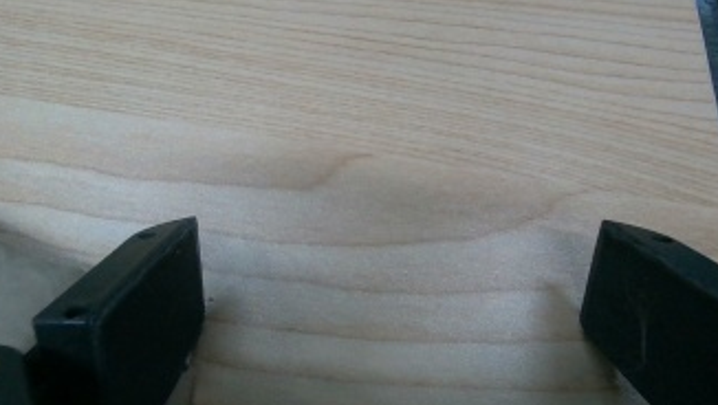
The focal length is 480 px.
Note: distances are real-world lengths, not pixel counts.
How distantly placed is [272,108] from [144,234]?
0.187 feet

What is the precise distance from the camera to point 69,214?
0.111m

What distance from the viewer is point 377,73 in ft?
0.442

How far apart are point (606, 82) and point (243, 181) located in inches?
4.02

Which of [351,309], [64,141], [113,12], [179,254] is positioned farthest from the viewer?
[113,12]

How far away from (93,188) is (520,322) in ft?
0.340

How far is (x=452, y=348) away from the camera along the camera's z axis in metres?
0.097

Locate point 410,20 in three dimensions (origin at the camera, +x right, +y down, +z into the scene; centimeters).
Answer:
(1.5, -5.4, 14.5)

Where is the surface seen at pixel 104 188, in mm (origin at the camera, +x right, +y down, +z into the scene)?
(-62, -3, 114)

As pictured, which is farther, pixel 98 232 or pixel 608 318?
pixel 98 232

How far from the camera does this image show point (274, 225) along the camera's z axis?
0.110m

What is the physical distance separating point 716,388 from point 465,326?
0.145 ft

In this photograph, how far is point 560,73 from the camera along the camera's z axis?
5.36 inches

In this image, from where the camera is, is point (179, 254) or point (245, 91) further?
point (245, 91)

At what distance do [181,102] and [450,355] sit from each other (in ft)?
0.307

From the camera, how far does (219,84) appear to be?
0.432 ft

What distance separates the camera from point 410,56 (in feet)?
0.453

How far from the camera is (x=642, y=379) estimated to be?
0.076m

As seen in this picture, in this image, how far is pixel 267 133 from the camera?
124 millimetres

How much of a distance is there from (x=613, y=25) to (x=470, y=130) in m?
0.062

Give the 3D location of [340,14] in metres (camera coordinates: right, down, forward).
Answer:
(-0.006, -0.056, 0.146)

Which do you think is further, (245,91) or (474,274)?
(245,91)

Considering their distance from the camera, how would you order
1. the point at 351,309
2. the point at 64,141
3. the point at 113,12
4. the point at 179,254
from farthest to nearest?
the point at 113,12 > the point at 64,141 > the point at 351,309 > the point at 179,254
